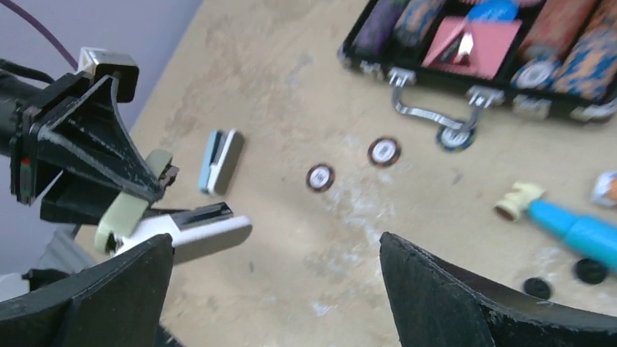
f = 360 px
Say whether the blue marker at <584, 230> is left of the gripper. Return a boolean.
false

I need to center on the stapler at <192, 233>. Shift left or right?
left

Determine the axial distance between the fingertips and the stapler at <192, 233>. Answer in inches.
2.6 in

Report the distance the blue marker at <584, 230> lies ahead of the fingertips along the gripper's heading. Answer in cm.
9.4 cm

